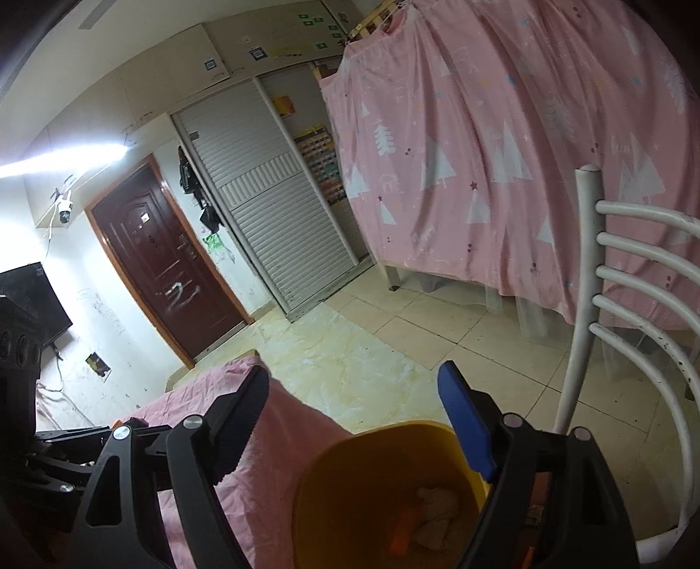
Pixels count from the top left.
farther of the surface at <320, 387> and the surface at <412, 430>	The surface at <320, 387>
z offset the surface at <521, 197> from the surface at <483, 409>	66.9 cm
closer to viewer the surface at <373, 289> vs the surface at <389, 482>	The surface at <389, 482>
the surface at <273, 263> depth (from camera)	201.7 cm
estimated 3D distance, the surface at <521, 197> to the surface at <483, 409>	94.7 cm
